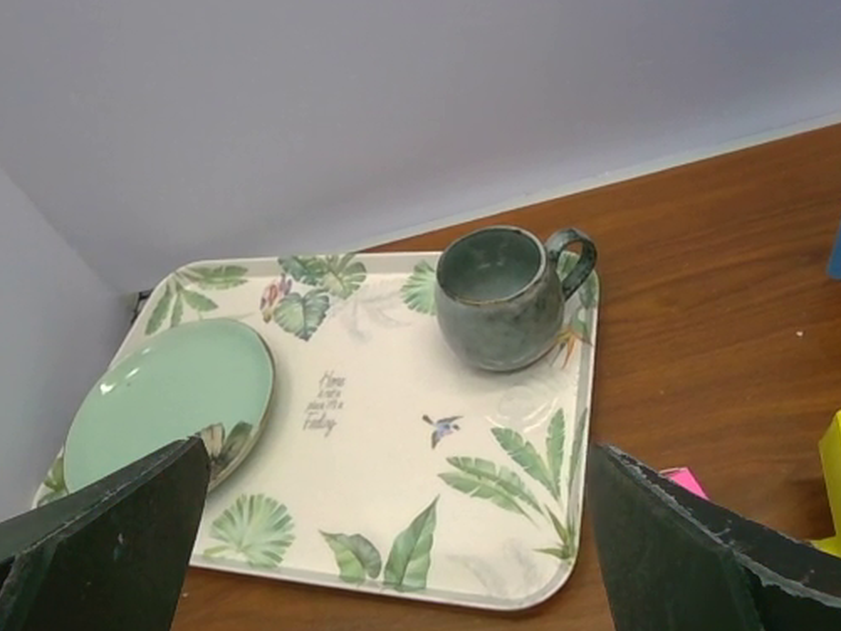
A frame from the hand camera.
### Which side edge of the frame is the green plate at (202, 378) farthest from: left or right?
Right

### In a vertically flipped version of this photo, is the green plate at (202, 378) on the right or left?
Left

